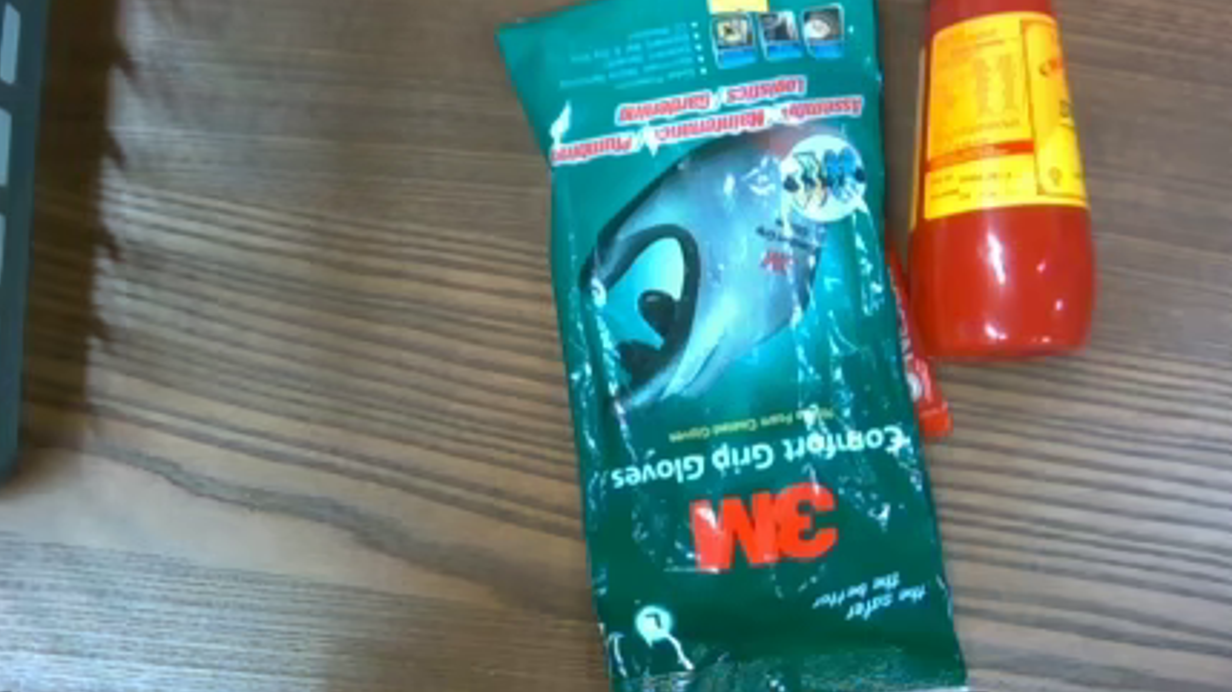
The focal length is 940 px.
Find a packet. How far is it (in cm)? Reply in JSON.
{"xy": [696, 81], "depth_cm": 34.0}
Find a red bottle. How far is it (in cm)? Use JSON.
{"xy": [1000, 239], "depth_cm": 32.4}
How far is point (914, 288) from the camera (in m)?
0.355
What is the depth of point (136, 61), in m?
0.378
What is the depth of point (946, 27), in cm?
33.8
